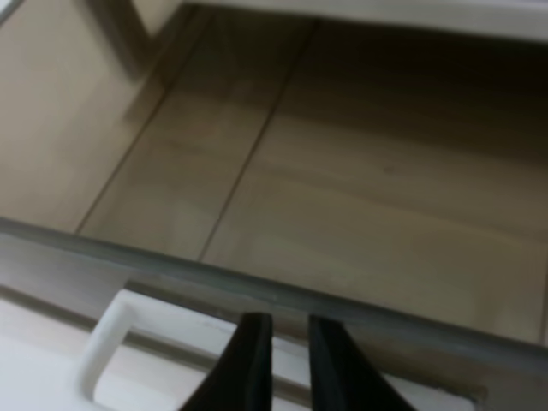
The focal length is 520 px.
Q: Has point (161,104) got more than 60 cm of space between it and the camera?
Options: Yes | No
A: No
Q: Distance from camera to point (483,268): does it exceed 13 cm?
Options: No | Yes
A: Yes
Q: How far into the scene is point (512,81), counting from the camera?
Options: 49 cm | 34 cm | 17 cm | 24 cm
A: 24 cm
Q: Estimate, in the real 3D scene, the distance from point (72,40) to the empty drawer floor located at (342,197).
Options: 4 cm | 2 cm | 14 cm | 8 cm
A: 14 cm
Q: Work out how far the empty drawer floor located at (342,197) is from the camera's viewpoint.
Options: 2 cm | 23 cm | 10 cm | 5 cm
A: 23 cm
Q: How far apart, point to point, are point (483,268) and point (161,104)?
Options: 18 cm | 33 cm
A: 18 cm
